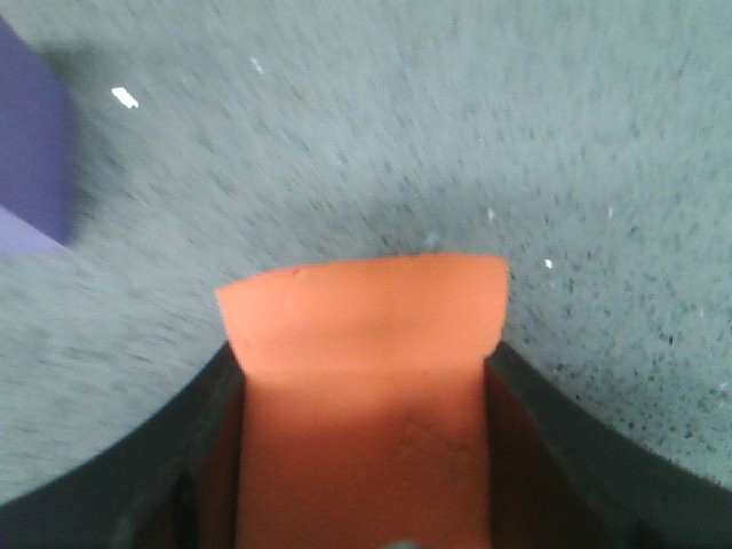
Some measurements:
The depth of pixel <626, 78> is 0.23 m.
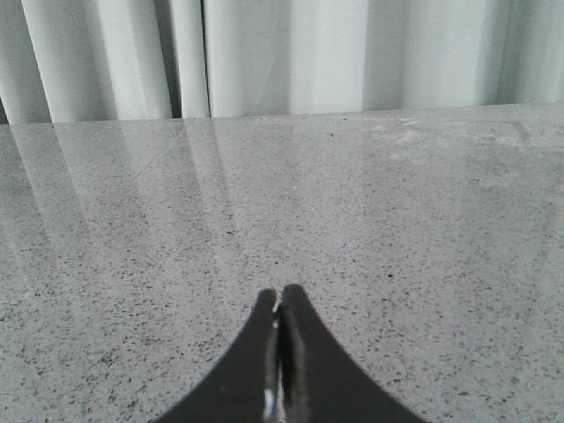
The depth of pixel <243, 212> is 0.37 m.
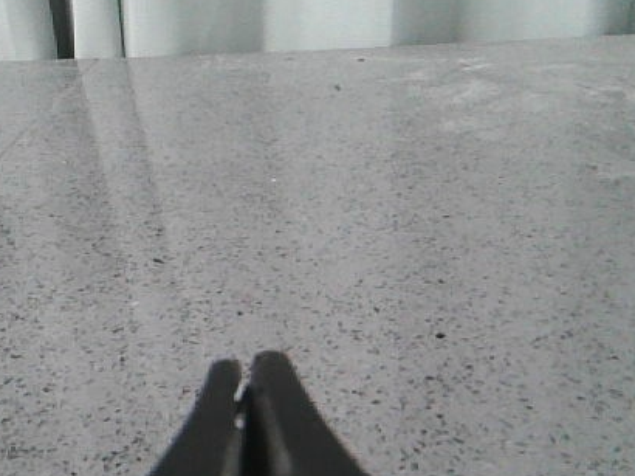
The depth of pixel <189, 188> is 0.40 m.
